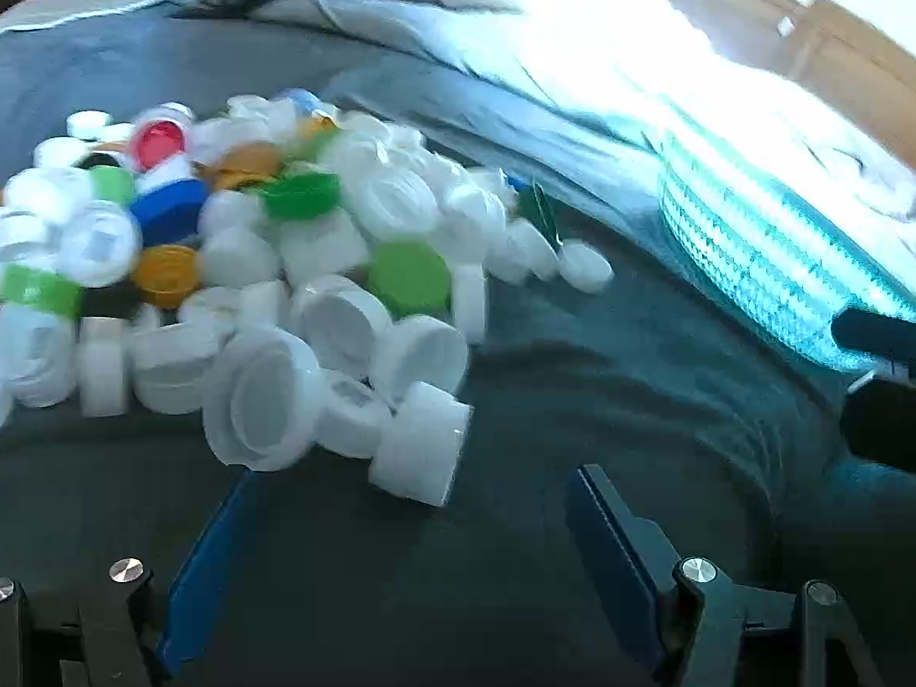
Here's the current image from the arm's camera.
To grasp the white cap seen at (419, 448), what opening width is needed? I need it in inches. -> 0.9 in.
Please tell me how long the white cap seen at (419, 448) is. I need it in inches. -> 1.3 in.
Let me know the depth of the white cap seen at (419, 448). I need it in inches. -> 5.0 in.
